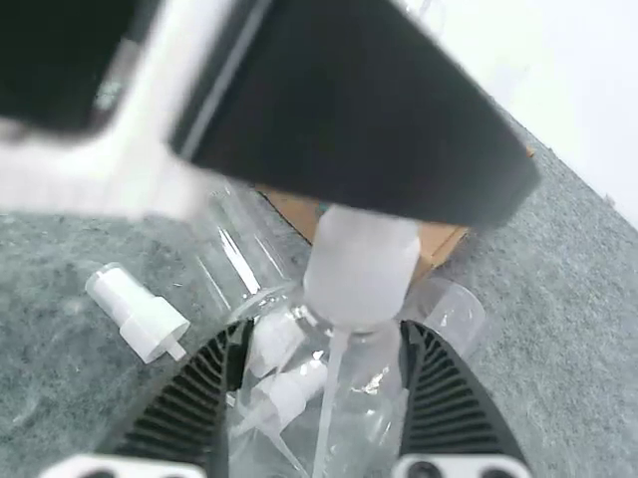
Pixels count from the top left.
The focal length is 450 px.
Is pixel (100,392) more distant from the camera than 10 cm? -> yes
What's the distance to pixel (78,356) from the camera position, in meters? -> I'd estimate 0.18 m.
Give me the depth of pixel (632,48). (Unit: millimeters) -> Maybe 361 mm.
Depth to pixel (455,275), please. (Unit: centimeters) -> Close to 28 cm.
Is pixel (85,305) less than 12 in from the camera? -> yes
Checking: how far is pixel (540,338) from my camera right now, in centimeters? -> 28 cm.
